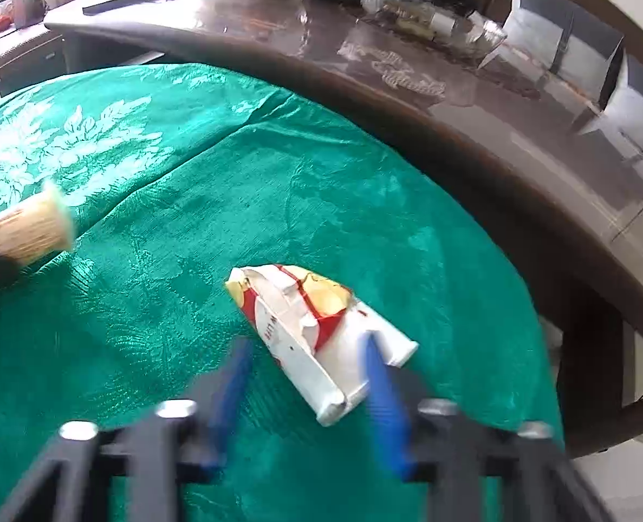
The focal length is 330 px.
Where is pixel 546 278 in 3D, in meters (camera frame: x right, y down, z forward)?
(0.194, 0.014, 0.239)

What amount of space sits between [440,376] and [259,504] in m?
0.100

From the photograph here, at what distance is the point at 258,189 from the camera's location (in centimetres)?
18.7

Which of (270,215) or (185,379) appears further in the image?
(270,215)

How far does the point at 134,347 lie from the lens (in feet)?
0.404

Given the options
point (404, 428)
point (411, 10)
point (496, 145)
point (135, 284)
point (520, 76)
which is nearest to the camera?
point (404, 428)

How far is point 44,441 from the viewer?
3.43 inches

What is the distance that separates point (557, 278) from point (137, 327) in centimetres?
30.3

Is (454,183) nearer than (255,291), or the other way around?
(255,291)

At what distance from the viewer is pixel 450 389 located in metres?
0.144

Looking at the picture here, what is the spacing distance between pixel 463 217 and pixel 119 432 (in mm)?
223

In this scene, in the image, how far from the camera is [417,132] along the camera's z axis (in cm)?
22.8

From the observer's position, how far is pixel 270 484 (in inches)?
4.18

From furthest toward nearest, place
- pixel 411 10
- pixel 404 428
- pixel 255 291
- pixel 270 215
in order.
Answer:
pixel 411 10 → pixel 270 215 → pixel 255 291 → pixel 404 428

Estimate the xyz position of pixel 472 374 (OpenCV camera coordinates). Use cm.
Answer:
(7.7, 5.7, 15.0)

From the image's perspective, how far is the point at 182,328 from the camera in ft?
0.438

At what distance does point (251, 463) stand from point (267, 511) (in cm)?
2.1

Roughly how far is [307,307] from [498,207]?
189mm

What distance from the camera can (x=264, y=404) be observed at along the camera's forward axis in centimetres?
12.4

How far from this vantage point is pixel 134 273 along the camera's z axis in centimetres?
14.2

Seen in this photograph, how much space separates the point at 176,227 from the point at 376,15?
414mm

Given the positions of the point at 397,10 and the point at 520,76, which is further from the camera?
the point at 520,76

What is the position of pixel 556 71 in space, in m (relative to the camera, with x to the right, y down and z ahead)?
(1.048, -0.833, 1.019)
